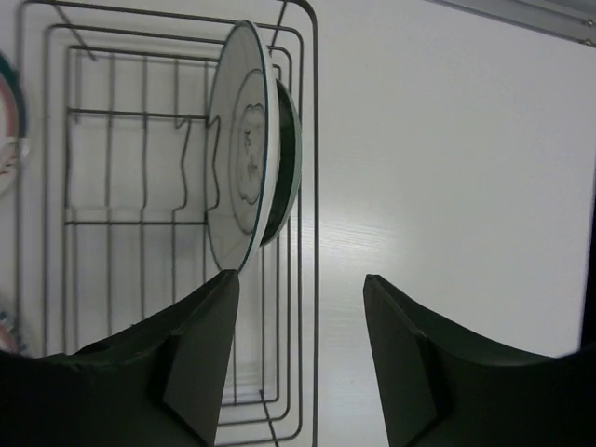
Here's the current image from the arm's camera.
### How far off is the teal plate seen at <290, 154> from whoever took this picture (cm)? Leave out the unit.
27.3

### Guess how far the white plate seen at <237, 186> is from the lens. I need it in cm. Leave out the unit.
30.9

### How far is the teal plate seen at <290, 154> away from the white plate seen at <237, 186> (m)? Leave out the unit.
0.061

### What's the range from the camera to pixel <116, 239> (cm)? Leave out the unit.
37.4

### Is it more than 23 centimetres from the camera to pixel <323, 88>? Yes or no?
Yes.

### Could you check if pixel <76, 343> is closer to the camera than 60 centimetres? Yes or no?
Yes.

